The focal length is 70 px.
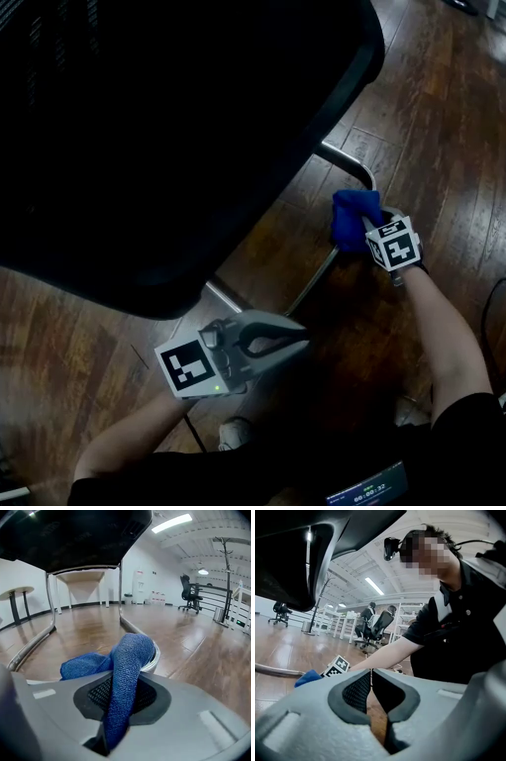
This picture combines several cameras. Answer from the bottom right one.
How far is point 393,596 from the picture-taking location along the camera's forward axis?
3.67 metres

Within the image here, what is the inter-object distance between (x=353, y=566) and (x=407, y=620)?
3.38 meters

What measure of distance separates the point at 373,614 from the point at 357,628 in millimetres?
565

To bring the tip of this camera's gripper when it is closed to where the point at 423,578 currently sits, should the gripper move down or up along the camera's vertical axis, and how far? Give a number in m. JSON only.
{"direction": "up", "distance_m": 2.288}

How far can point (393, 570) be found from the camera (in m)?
2.36

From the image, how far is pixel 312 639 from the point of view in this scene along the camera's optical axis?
1046 mm

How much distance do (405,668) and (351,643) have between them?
147.7cm

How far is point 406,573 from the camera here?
7.681 ft

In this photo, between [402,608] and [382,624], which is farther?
[402,608]

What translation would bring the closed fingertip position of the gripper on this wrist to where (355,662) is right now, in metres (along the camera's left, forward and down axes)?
(0.279, 0.689, 0.270)

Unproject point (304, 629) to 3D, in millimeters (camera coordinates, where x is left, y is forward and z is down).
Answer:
(2061, 1395, -157)

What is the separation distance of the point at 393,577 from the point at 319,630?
3.18m

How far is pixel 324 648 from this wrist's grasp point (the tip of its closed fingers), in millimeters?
1131

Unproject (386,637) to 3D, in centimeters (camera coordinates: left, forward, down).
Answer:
(-33.4, 371.2, 8.6)

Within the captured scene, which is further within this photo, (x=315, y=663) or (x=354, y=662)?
(x=354, y=662)

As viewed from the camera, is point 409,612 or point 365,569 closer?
point 365,569

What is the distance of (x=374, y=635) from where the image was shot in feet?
5.39

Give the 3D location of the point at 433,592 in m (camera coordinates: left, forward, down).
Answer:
(-2.239, 2.500, -1.772)

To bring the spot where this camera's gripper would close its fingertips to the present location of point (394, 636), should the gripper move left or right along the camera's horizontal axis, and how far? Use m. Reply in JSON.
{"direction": "right", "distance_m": 0.589}

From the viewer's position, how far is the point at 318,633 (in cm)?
160.9

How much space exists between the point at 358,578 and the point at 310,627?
3.19m

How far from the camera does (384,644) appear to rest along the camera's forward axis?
3689 millimetres

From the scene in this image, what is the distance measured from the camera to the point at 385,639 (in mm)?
3749

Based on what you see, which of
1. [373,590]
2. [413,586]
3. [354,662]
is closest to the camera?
[354,662]

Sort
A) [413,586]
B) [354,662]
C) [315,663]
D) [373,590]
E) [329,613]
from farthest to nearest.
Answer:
[373,590] > [413,586] > [329,613] > [354,662] > [315,663]

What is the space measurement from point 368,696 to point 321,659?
1.887 ft

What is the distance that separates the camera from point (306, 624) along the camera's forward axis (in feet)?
4.66
